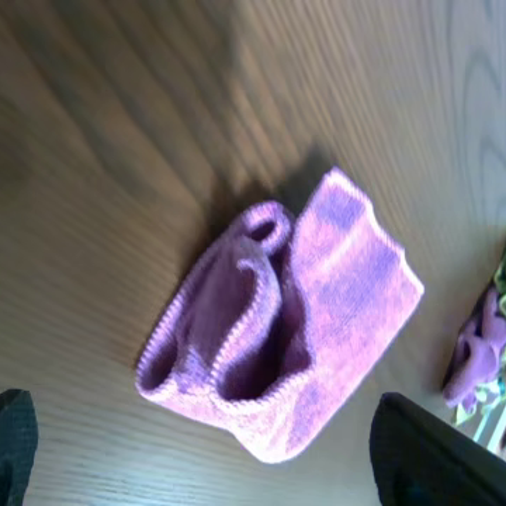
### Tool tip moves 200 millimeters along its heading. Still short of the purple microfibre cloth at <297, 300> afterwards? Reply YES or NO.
NO.

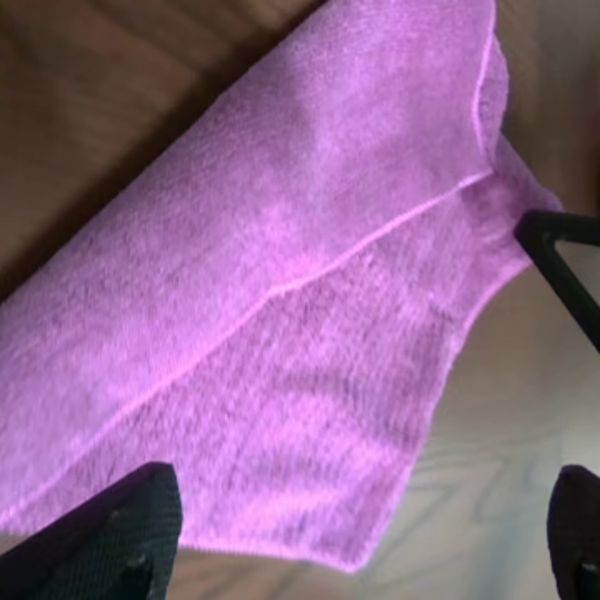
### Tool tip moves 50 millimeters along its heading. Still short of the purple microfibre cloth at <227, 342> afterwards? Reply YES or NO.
YES.

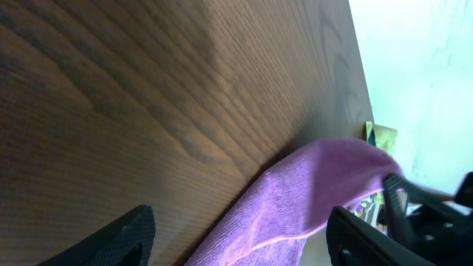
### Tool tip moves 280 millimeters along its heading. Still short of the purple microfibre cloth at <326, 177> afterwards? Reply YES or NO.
NO.

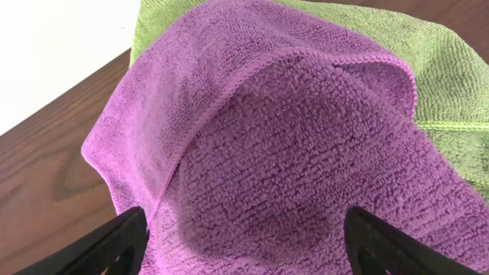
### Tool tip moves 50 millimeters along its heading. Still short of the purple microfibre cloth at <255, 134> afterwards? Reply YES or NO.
NO.

